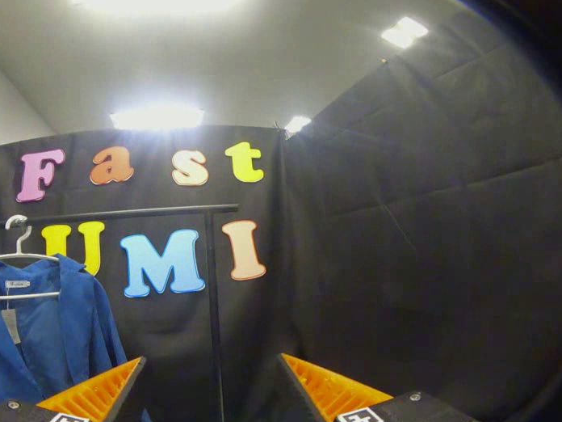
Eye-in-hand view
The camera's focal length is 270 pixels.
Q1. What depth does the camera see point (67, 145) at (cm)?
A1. 103.7

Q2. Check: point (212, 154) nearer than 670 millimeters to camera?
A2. No.

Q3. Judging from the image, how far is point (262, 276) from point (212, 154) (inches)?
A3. 30.4

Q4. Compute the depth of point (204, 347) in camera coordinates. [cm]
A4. 95.7

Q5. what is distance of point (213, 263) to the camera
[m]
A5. 0.503

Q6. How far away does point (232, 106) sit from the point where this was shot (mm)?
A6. 3147

